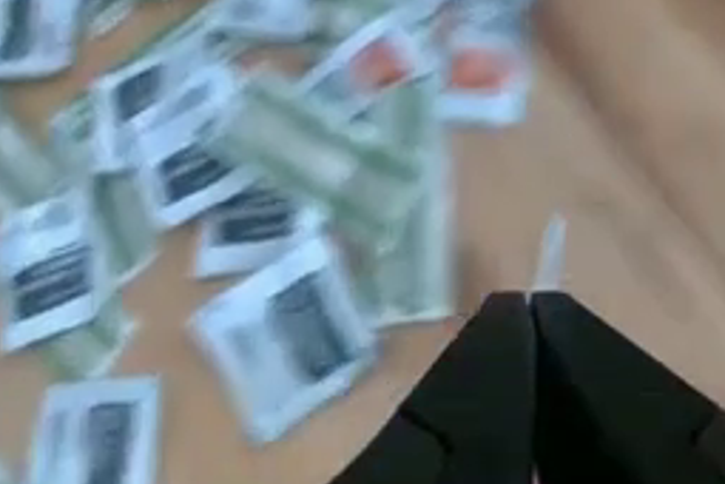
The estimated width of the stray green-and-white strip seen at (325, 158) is 3.3 cm.
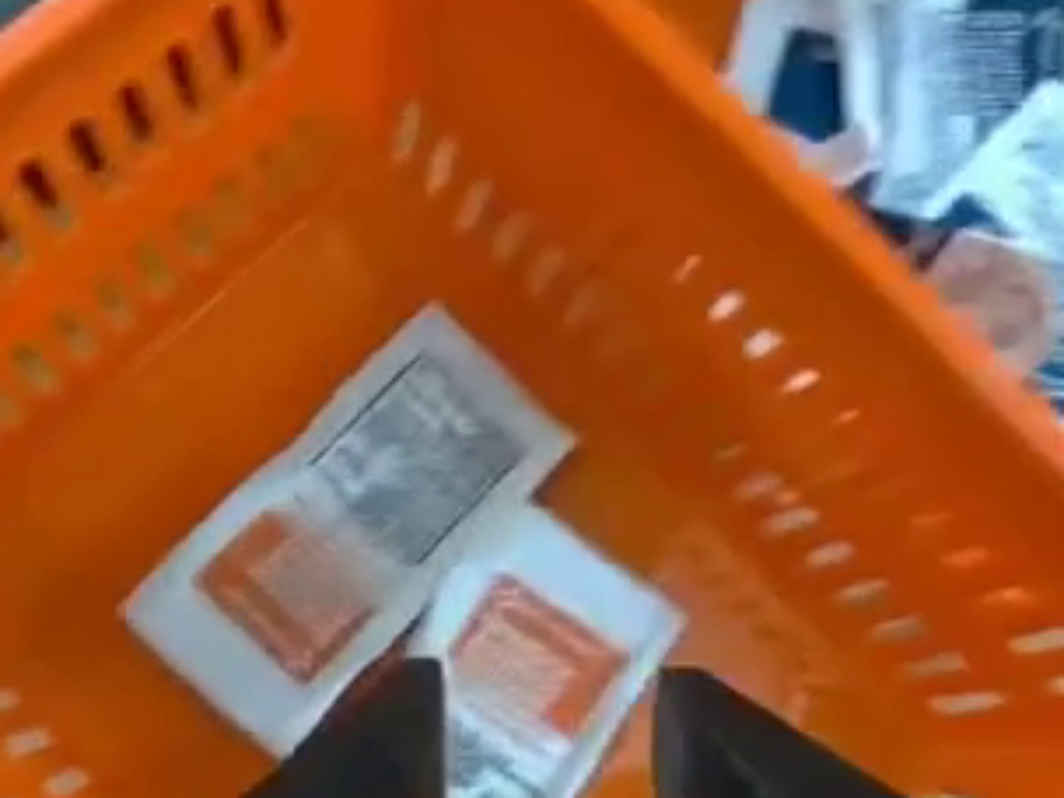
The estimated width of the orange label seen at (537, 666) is 2.1 cm.
